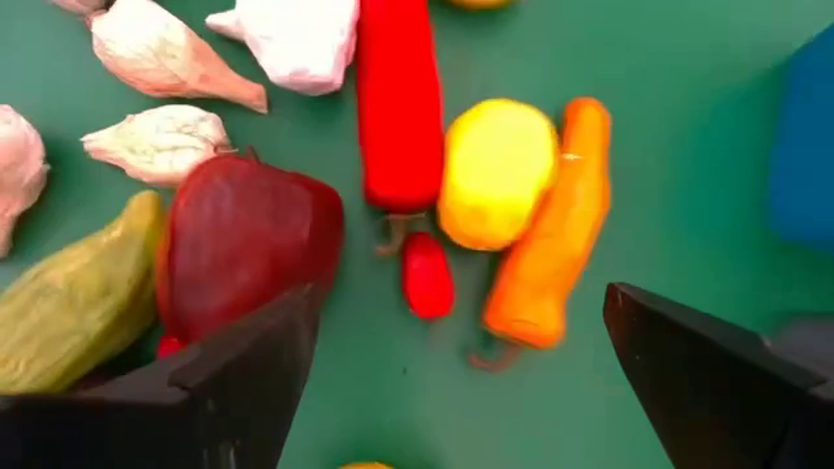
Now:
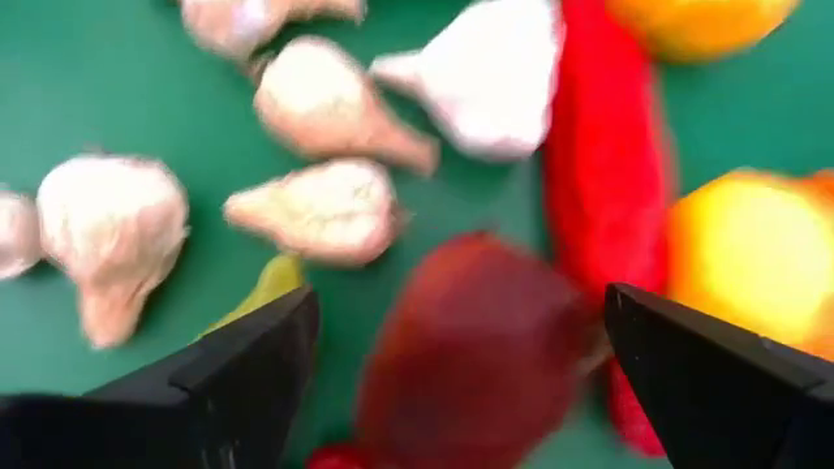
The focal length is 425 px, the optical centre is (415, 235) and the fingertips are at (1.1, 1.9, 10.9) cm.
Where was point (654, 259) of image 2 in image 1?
[427, 172]
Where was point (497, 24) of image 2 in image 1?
out of view
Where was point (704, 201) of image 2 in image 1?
[462, 122]
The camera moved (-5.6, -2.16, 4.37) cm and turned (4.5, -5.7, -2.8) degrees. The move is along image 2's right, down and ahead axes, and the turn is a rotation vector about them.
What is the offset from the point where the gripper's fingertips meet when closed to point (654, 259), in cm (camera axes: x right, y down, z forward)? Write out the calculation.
Same point in image 1: (427, 172)
Lens distortion: small
Corrected for the turn = (427, 172) rotated by (-4.5, 5.7, 2.8) degrees = (472, 207)
Disparity in x = 472 - 654 = -182 px
Pixels from centre = 472 - 415 = 57 px
Depth = (focal length · move right - pixels from centre · move ahead) / disparity = (425 · (-5.6) - 57 · 4.37) / (-182) = (-2380 - 249.09) / (-182) = -2629.09 / (-182) = 14.4 cm
Right of the camera = (x - centre x) · depth / focal length = (654 - 415) · 14.4 / 425 = 8.1 cm
Down from the camera = (y - centre y) · depth / focal length = (259 - 235) · 14.4 / 425 = 0.8 cm
From the fingertips = (right, down, depth) - fingertips = (8.1, 0.8, 14.4) - (1.1, 1.9, 10.9) = (7.0, -1.1, 3.5) cm
Would the fingertips close on that exact spot? no
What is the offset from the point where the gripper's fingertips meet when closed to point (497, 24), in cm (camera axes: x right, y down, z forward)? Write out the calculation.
Same point in image 1: out of view, so can't triangulate
Estimated depth ≈ 14.3 cm
Right of the camera = (x - centre x) · depth / focal length = (497 - 415) · 14.3 / 425 = 2.8 cm
Down from the camera = (y - centre y) · depth / focal length = (24 - 235) · 14.3 / 425 = -7.1 cm
From the fingertips = (right, down, depth) - fingertips = (2.8, -7.1, 14.3) - (1.1, 1.9, 10.9) = (1.7, -9.0, 3.4) cm
Would the fingertips close on that exact spot? no
